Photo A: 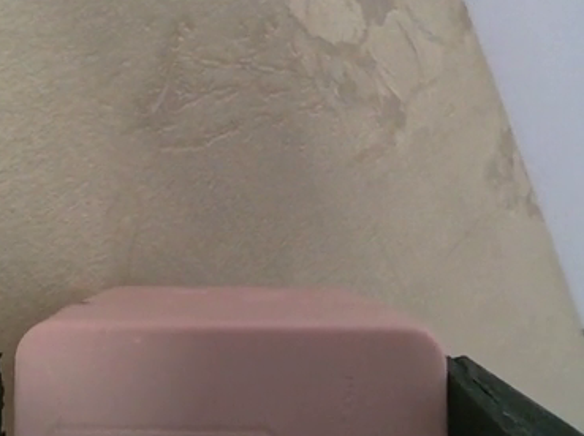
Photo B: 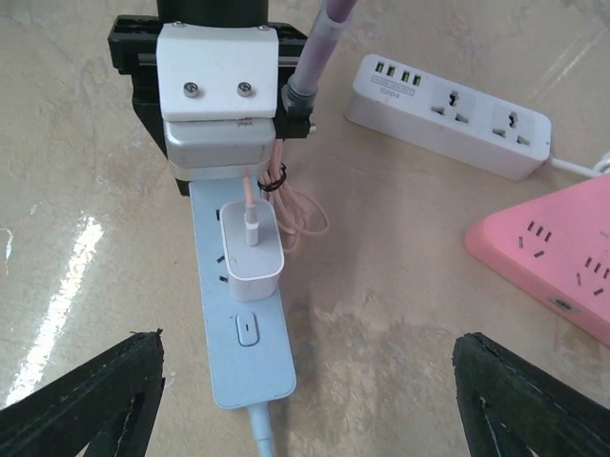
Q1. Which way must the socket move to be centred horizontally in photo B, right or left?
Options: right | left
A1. left

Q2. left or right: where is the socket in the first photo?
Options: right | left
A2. left

